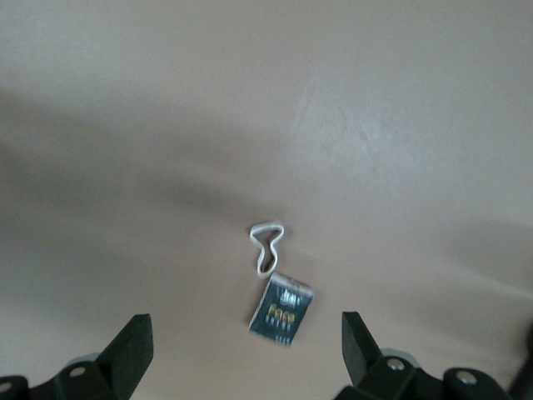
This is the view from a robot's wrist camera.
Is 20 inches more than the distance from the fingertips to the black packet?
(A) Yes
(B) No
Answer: A
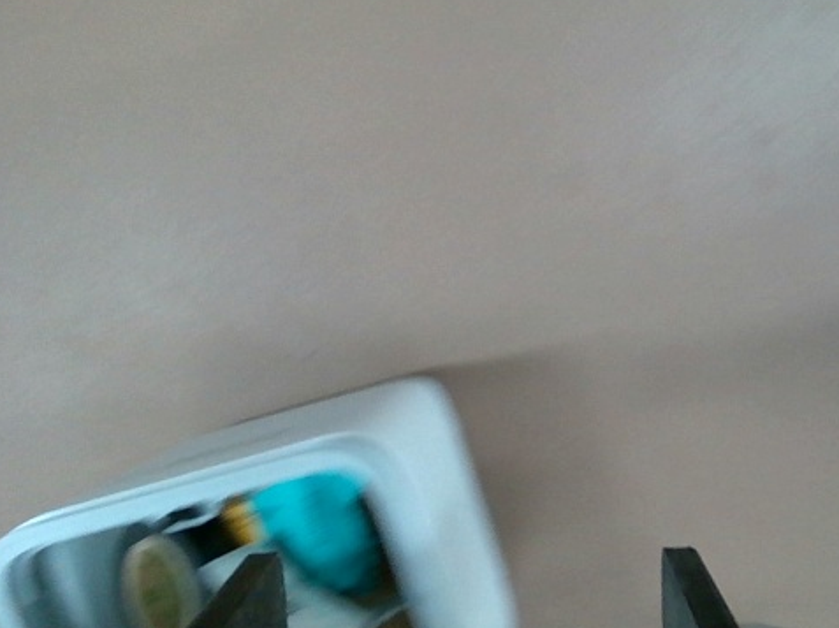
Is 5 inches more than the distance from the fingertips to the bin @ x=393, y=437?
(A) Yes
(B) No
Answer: A
